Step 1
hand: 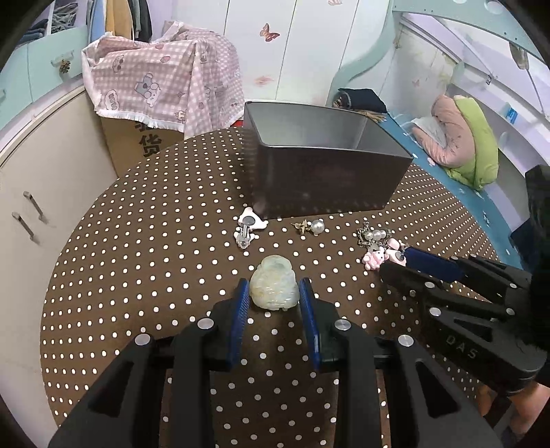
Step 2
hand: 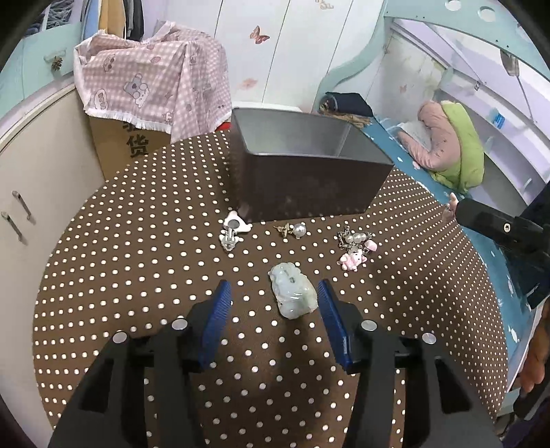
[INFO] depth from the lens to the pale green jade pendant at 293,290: 13.6 centimeters
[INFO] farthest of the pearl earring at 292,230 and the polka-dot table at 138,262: the pearl earring
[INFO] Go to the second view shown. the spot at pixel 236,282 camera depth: 14.8 centimeters
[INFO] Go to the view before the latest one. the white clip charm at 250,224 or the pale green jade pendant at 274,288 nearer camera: the pale green jade pendant
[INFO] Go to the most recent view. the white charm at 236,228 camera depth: 17.2 centimeters
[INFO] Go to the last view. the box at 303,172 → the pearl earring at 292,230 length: 5.2 centimeters
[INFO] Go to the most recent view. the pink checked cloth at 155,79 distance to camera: 45.9 centimeters
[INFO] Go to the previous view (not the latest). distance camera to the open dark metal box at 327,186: 16.3 centimeters
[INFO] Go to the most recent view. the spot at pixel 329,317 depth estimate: 9.0 centimeters
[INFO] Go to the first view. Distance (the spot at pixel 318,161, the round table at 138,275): 15.4 centimeters
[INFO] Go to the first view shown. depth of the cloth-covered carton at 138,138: 66.0 centimeters
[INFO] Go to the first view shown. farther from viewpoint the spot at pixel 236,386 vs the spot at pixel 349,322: the spot at pixel 236,386
